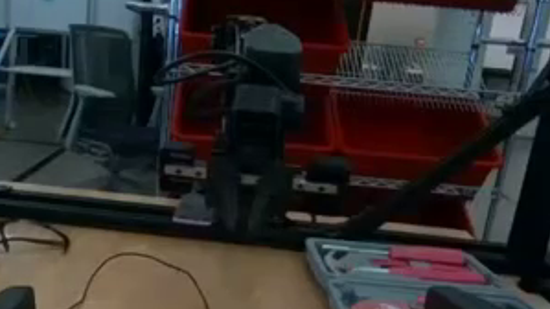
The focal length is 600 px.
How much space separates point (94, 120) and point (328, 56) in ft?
5.373

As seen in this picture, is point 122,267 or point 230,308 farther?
point 122,267

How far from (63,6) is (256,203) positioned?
168.52 inches

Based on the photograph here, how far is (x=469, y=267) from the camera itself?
704 mm

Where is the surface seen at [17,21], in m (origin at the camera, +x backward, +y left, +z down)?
(-4.391, 1.952, -1.019)

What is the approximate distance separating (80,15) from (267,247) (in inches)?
159.71

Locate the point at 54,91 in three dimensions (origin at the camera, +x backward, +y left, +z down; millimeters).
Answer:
(-5007, 1908, -556)

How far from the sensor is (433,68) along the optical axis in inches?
92.68

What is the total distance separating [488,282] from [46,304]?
46.2 centimetres

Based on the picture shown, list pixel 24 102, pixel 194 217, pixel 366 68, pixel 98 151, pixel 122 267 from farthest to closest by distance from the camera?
1. pixel 24 102
2. pixel 98 151
3. pixel 366 68
4. pixel 194 217
5. pixel 122 267

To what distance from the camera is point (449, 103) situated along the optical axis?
2.127 metres

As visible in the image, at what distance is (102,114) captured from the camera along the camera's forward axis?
3.177m

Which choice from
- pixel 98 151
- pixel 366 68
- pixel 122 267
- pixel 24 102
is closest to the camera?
pixel 122 267

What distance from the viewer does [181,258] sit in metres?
0.676

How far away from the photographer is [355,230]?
772 mm

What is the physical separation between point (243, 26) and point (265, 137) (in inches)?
13.17

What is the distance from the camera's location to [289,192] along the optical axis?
0.583 m

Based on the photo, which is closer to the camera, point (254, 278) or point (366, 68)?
point (254, 278)

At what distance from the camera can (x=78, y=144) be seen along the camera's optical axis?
3.157m

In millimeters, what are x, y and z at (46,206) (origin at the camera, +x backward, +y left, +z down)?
(-742, 297, 67)

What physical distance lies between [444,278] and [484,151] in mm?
169

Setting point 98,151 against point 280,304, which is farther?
point 98,151

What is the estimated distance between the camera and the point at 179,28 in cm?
193.1
